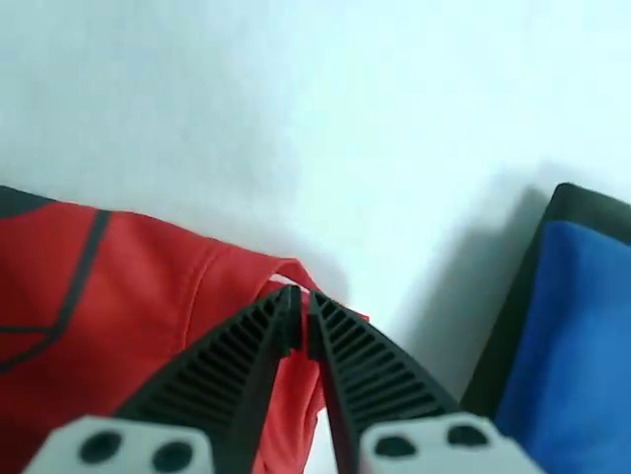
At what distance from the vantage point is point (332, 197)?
0.545 ft

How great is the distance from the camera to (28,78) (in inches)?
5.92

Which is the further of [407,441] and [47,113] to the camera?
[47,113]

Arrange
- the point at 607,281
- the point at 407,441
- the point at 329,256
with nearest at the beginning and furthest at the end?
the point at 407,441
the point at 607,281
the point at 329,256

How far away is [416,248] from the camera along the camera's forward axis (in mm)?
172

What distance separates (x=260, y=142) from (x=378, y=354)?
3.66 inches

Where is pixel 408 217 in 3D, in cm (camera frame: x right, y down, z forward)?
(3.2, -0.8, 17.0)

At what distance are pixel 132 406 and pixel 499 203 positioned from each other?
145 millimetres

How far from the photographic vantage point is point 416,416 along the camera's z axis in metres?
0.08

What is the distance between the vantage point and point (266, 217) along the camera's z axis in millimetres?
164

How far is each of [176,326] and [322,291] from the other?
0.177 ft

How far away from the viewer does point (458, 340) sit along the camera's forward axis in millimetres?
177

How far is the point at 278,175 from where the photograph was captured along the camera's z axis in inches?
6.42

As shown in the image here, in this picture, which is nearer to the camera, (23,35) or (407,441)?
(407,441)

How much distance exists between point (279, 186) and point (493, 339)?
9.6cm

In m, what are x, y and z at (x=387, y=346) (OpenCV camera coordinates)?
(0.015, 0.025, 0.103)

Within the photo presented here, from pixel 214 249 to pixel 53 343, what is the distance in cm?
5.8

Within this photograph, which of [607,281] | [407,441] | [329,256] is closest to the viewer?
[407,441]

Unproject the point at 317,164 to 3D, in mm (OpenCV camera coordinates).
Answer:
(-2, -27, 164)

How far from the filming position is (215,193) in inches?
6.34

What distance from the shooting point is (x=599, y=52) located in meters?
0.17

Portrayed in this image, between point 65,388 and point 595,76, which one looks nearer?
point 65,388

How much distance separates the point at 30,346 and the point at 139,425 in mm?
93
